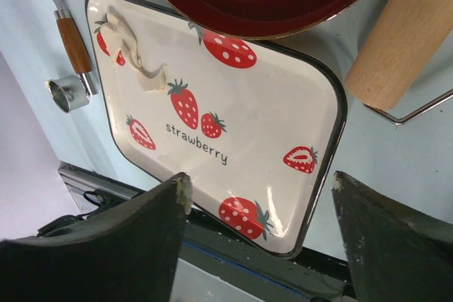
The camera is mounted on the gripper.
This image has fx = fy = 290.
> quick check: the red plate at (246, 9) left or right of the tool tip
Going by the photo, left.
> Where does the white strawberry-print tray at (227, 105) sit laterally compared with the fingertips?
Looks like 3.8 cm left.
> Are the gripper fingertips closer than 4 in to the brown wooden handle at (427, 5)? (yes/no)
No
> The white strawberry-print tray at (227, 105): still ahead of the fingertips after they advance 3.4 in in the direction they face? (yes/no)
Yes
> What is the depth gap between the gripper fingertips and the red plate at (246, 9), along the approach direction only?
Estimated 16.8 cm.
